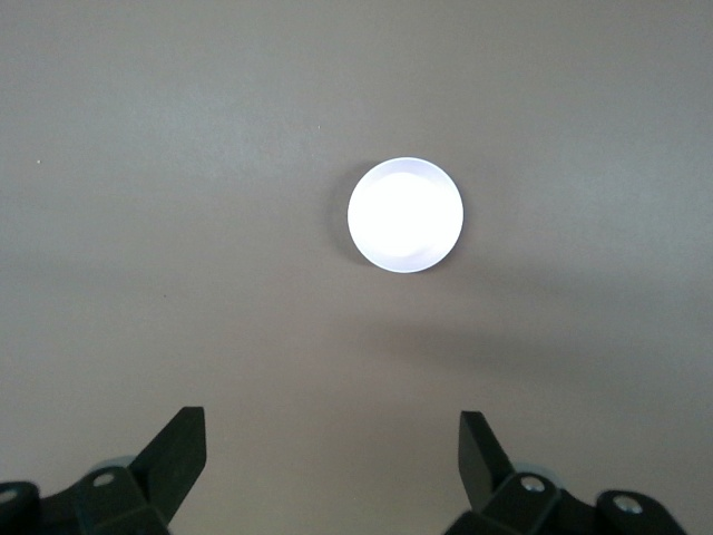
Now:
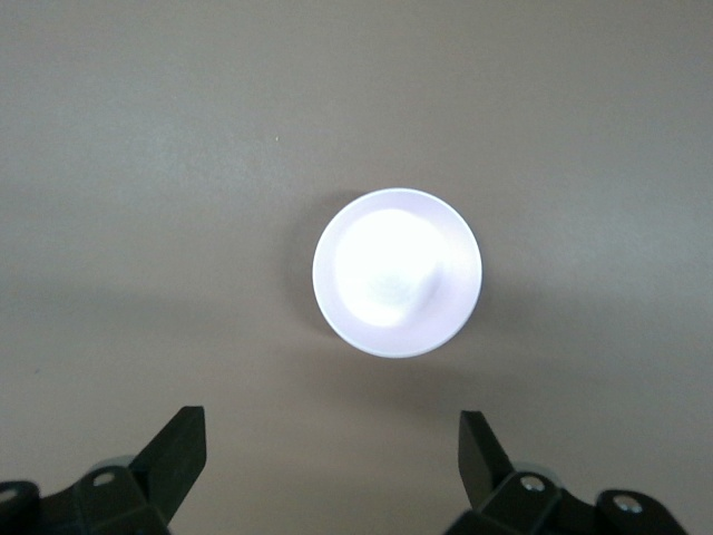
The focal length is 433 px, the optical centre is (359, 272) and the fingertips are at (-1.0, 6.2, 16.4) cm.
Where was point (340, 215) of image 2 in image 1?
[363, 179]
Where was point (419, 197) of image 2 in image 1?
[420, 164]
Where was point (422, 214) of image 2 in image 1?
[422, 176]
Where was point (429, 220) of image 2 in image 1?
[427, 180]
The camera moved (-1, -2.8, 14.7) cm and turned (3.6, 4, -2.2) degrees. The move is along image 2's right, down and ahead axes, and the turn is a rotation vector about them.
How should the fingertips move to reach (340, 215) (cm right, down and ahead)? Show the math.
Same point in image 1: (363, 179)
Lens distortion: small
With the camera's turn undone = (363, 179) rotated by (-3.6, -4, 2.2) degrees = (336, 207)
Parallax in y = 207 − 215 = -8 px, too small to triangulate
Depth by eye ≈ 31.2 cm
Right of the camera = (x − centre x) × depth ÷ focal length = (340 − 359) × 31.2 ÷ 433 = -1.4 cm
Down from the camera = (y − centre y) × depth ÷ focal length = (215 − 272) × 31.2 ÷ 433 = -4.1 cm
From the fingertips = (right, down, depth) − fingertips = (-1.4, -4.1, 31.2) − (-1.0, 6.2, 16.4) = (-0.4, -10.3, 14.8) cm
Would the fingertips close on that exact spot? no
